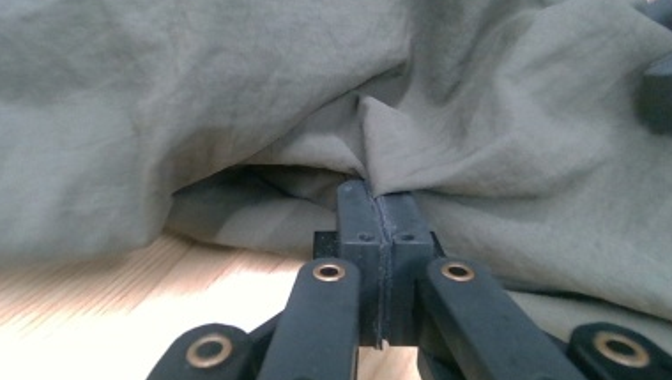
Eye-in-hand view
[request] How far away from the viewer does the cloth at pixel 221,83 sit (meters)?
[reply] Roughly 0.079 meters.
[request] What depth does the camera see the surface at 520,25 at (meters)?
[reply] Roughly 0.089 meters.
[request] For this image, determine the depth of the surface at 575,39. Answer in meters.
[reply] Roughly 0.085 meters.
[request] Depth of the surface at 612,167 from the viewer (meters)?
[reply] Roughly 0.092 meters.
